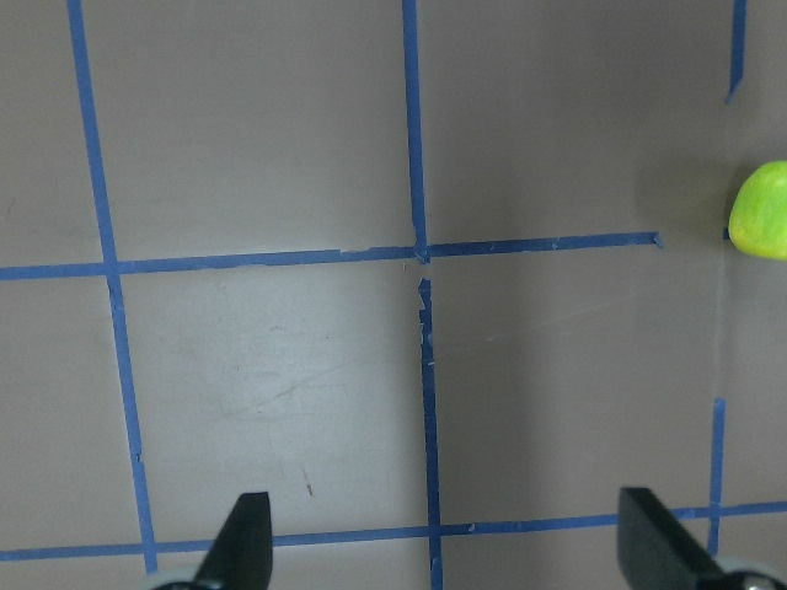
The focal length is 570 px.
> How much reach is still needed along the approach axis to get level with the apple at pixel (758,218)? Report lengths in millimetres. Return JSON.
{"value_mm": 256}
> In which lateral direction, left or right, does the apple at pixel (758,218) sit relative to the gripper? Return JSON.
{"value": "right"}
